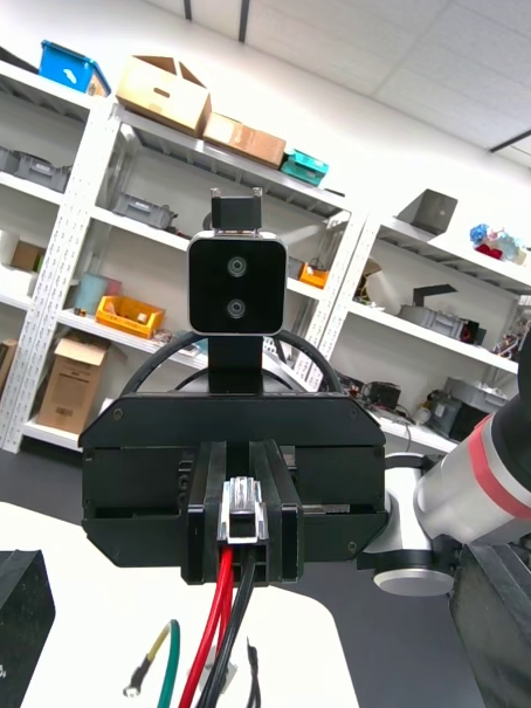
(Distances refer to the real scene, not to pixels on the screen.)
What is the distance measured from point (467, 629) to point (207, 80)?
310.9 centimetres

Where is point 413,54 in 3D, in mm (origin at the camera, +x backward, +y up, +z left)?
(-2313, 1523, -751)

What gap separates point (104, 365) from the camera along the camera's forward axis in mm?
2554

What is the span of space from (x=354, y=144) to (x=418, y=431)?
178.4 centimetres

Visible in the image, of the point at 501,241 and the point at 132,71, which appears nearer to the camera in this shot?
the point at 132,71

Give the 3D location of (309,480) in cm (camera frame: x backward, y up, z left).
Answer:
(-18.2, -5.0, -1.7)

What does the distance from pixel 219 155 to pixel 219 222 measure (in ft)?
7.239

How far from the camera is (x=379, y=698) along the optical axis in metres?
1.566

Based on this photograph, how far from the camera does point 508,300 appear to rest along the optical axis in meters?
2.953

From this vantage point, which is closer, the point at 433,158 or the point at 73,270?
the point at 73,270

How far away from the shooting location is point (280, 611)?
0.859 m

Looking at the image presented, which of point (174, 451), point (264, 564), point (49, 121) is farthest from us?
point (49, 121)

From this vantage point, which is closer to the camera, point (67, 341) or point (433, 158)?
point (67, 341)

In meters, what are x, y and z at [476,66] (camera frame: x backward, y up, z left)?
(-2.248, 1.423, -1.042)

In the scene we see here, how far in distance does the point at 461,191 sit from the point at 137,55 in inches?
81.64

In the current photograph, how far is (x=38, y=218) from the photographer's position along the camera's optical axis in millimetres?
2584

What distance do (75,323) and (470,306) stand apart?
2.358m

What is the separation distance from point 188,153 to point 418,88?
1345mm

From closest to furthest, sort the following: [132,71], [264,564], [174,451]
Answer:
[264,564] < [174,451] < [132,71]

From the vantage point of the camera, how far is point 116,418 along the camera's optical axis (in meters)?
0.176

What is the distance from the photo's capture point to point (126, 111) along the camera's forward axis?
2.173 metres

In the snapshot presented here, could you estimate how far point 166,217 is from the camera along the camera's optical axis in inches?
92.52

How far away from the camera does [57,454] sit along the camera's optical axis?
7.805ft
